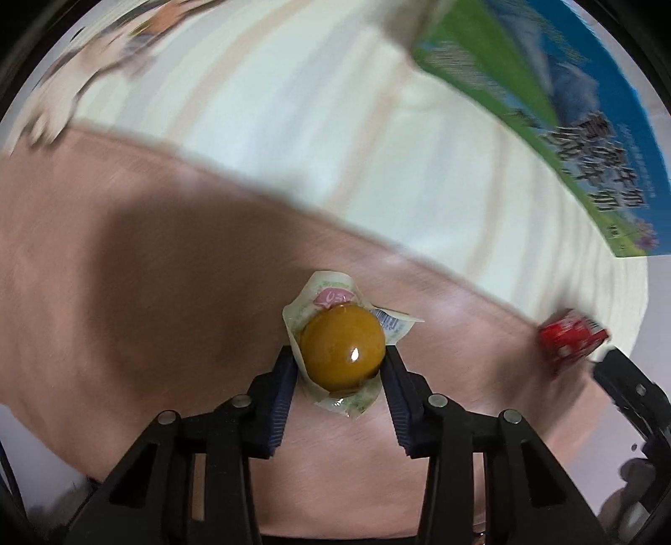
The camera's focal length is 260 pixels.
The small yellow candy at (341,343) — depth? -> 9.8 centimeters
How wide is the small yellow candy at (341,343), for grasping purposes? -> 3.5 centimeters
